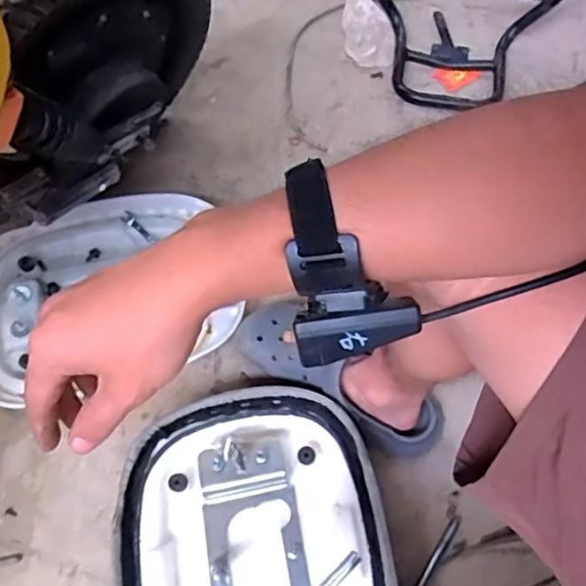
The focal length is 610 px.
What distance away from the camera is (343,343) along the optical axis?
1.083ft

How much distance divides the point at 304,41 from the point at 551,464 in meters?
0.86

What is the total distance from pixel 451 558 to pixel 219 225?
0.55 m

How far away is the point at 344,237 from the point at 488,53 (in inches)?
35.64

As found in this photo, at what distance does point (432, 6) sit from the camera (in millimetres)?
1064

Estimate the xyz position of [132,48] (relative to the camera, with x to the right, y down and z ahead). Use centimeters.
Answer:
(-17.5, -27.2, 71.9)

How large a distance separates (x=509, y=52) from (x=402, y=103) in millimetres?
212

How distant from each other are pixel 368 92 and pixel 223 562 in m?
0.71

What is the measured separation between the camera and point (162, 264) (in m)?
0.31

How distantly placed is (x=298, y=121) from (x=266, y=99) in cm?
7.1

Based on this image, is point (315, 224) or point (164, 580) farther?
point (164, 580)

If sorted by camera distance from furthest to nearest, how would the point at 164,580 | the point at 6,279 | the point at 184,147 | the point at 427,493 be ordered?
the point at 184,147 → the point at 6,279 → the point at 427,493 → the point at 164,580

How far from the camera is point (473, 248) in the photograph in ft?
0.93

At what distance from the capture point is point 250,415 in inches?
27.32

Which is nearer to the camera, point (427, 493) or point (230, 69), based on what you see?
point (427, 493)

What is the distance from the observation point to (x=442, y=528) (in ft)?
2.28

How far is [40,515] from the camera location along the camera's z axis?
0.73 meters

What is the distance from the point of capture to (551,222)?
274 millimetres

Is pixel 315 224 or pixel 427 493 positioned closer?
pixel 315 224

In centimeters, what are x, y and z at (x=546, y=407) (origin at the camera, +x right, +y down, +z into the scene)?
(15.1, 6.8, 34.4)

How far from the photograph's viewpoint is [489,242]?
0.921 feet

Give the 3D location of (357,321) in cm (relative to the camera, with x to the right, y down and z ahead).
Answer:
(3.6, 1.6, 32.4)

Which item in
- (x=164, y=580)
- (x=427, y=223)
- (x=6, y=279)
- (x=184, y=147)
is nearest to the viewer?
(x=427, y=223)
